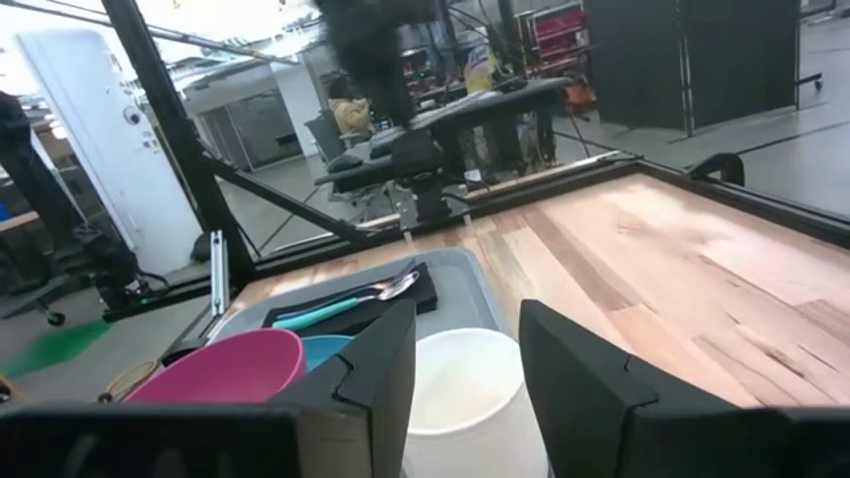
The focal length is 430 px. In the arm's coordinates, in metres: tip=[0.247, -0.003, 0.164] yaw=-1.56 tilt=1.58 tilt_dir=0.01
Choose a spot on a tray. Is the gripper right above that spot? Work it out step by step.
Tray: pixel (468, 310)
Going straight down, the gripper lands: below the image
Error right in the image ≈ -0.005 m
Error up in the image ≈ 0.332 m
Image right, in the arm's axes = (cos(yaw), sin(yaw)) = (cos(-1.56), sin(-1.56)) = (0.011, -1.000)
Image up, in the arm's axes = (-sin(yaw), cos(yaw)) = (1.000, 0.011)
Move = error right * image right + error up * image up = -0.005 * (0.011, -1.000) + 0.332 * (1.000, 0.011) = (0.332, 0.009) m
Target = tip + move = (0.247, -0.003) + (0.332, 0.009) = (0.579, 0.006) m
Distance to move = sqrt(0.332^2 + 0.009^2) = 0.332 m
Lined up (within 0.02 m)? 0.332 >= 0.02, so no
